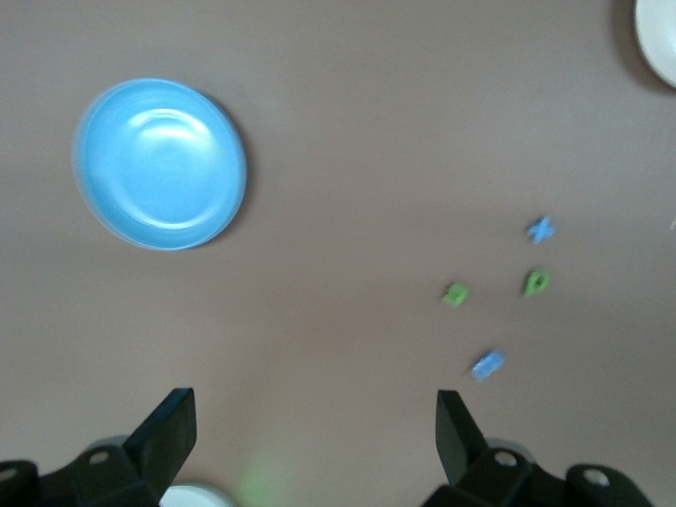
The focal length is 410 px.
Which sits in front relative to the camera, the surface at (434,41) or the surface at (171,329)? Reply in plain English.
Of the surface at (434,41) and the surface at (171,329), the camera is closer to the surface at (434,41).

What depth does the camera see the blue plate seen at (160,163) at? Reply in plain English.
The z-distance from the camera to the blue plate seen at (160,163) is 50.1 cm.

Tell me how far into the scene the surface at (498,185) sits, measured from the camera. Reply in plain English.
The camera sees the surface at (498,185) at a depth of 50.3 cm.

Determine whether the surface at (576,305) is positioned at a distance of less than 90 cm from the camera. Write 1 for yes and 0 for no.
1

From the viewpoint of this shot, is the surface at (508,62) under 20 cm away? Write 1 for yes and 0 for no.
0

